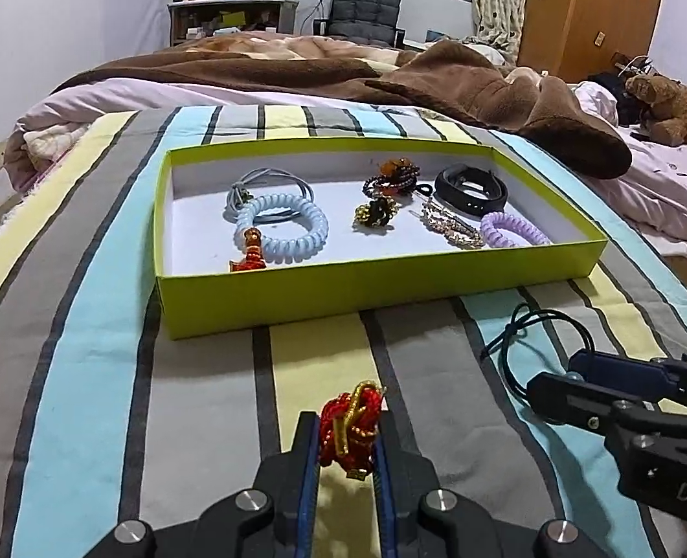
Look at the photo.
Question: checking depth order, the spot at pixel (471, 318) or the spot at pixel (29, 511) nearer the camera?
Answer: The spot at pixel (29, 511)

Question: Which would the camera see as farther away: the spot at pixel (69, 540) or the spot at pixel (563, 17)?
Answer: The spot at pixel (563, 17)

Question: Can you tell if the spot at pixel (608, 119) is more than 50 centimeters away from the camera? Write 1 for yes and 0 for no.
Answer: 1

Question: Find the distance between the spot at pixel (43, 535) and the camera.
Answer: 8.5 centimeters

Question: the camera and the spot at pixel (155, 399) less than 6 centimeters apart? Write 1 for yes and 0 for no.
Answer: 0

